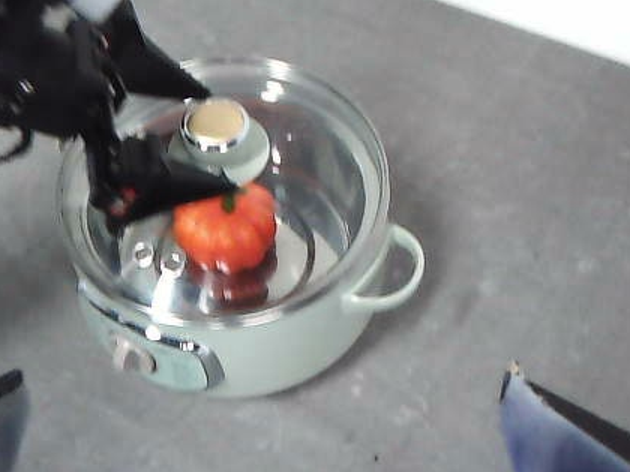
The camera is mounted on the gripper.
Could you check which is nearer to the camera, the point at (410, 355) or the pot at (270, 352)? -> the pot at (270, 352)
Give the depth of the pumpkin at (227, 230) relative to the camera. Give it in cm. Roughly is fine. -> 50 cm
How much distance separates the camera from the point at (222, 354) (cm)? Roughly is fine. -> 45 cm
Judge whether the point at (443, 48) lies more than 200 cm away from the camera. Write 1 for yes and 0 for no. -> 0
From the camera, how far is the point at (495, 339) (cm)? Roughly is fine. -> 57 cm
